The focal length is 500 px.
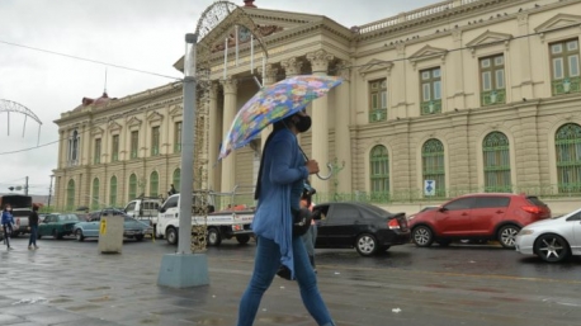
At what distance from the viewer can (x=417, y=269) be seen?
10.5 m

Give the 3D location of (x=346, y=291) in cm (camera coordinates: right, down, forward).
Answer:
(81, 184, 725)

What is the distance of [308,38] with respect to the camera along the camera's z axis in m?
31.8

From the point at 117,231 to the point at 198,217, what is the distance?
7236 mm

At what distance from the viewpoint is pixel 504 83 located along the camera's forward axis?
27.6 metres

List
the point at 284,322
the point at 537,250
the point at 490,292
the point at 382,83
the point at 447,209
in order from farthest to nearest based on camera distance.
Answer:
the point at 382,83, the point at 447,209, the point at 537,250, the point at 490,292, the point at 284,322

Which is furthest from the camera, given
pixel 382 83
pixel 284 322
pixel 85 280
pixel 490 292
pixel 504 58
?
pixel 382 83

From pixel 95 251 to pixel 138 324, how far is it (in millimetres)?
13426

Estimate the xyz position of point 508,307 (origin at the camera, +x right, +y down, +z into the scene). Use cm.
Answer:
(253, 168, 586)

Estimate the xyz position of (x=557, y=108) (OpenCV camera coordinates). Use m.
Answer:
(13.58, -2.78, 25.62)

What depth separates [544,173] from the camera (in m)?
25.8

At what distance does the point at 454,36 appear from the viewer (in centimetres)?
2885

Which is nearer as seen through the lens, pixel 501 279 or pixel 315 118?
pixel 501 279

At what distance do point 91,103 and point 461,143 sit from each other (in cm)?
4518

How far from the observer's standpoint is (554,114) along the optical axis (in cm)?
2575

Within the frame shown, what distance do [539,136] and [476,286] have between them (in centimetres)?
2100

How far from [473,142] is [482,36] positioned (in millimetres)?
5918

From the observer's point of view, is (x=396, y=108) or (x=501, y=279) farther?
(x=396, y=108)

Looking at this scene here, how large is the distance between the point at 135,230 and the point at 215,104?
17295 millimetres

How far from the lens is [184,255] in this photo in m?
7.53

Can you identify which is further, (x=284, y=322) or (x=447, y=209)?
(x=447, y=209)

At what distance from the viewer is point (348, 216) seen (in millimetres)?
14224

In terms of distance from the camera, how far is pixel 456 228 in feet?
51.1
